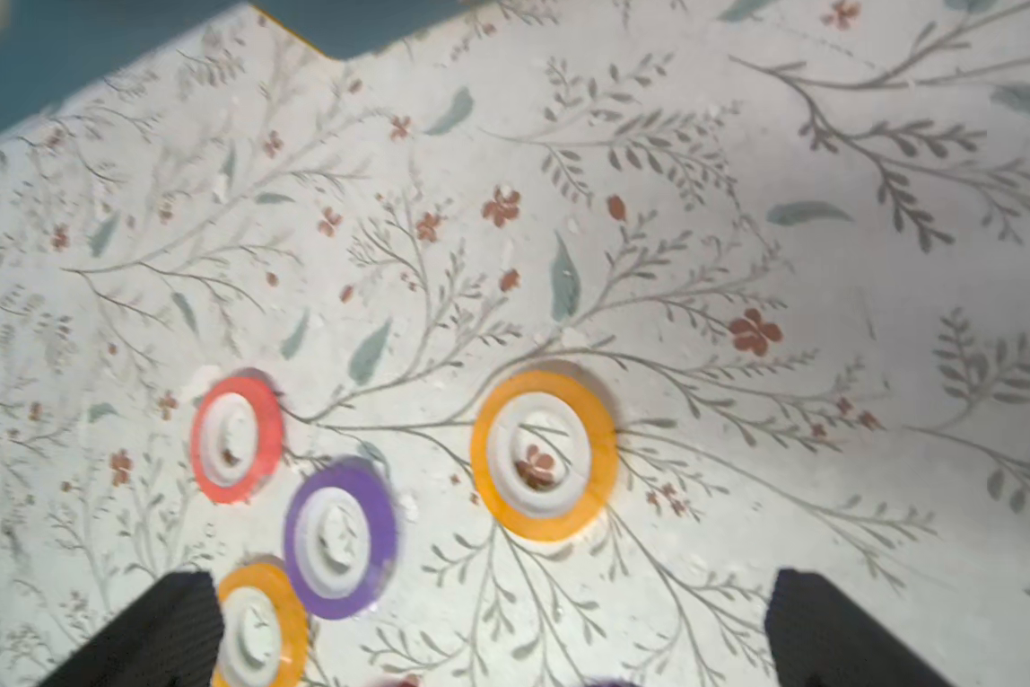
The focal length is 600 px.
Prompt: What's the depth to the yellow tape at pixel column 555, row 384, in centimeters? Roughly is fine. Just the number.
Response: 22

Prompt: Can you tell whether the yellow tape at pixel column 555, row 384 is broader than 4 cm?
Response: Yep

